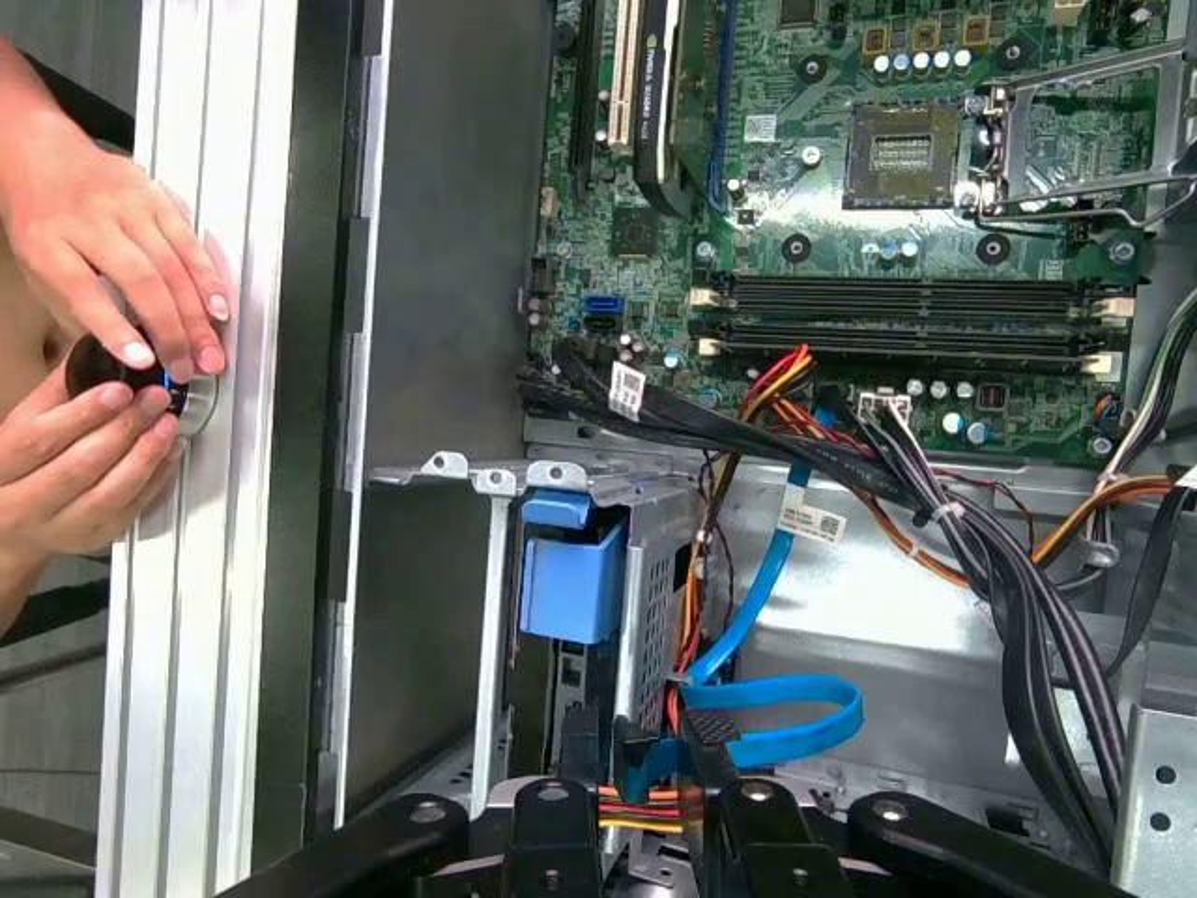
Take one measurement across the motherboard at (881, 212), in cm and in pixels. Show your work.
Physical span ≈ 24.4 cm
Edges: (543, 180), (1143, 238)
Apparent span = √((1143 − 543)² + (238 − 180)²) = 603 px
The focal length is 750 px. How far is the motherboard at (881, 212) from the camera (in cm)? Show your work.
Depth = focal length × physical span ÷ apparent span = 750 × 24.4 ÷ 603 = 30.3 cm
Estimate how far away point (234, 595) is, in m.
0.442
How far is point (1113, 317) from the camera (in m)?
0.260
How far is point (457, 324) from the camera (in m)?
0.276
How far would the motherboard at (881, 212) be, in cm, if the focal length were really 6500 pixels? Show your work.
Depth = focal length × physical span ÷ apparent span = 6500 × 24.4 ÷ 603 = 263.0 cm
